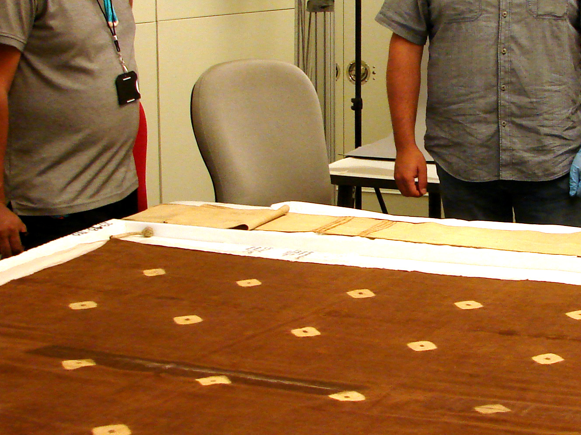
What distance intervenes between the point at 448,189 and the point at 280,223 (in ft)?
2.59

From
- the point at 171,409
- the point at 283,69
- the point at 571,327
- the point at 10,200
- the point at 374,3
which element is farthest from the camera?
the point at 374,3

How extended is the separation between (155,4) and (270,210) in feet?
6.78

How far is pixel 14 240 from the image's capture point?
2.16 m

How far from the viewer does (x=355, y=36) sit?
434 cm

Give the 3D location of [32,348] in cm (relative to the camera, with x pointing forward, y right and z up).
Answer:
(127, -32, -16)

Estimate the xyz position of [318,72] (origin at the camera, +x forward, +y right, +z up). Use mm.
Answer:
(4425, 126, 648)

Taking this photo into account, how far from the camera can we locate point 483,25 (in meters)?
2.40

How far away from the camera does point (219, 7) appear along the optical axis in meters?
4.23

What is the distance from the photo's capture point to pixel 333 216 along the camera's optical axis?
1.92m

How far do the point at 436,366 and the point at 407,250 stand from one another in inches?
20.4

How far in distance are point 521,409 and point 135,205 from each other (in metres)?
1.53

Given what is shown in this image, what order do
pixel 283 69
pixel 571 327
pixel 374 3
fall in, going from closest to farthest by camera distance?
pixel 571 327, pixel 283 69, pixel 374 3

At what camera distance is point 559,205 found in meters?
2.44

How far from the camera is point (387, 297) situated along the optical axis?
4.69 ft

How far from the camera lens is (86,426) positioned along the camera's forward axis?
1044 mm

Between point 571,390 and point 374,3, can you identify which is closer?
point 571,390

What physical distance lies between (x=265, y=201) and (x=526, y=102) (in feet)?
2.30

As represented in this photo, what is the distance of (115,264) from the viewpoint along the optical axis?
1626 millimetres

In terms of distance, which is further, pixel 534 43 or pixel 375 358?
pixel 534 43

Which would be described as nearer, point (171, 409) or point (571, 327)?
point (171, 409)

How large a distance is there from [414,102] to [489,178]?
0.30 metres

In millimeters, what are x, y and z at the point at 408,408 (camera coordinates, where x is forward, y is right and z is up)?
(1063, 125, -201)
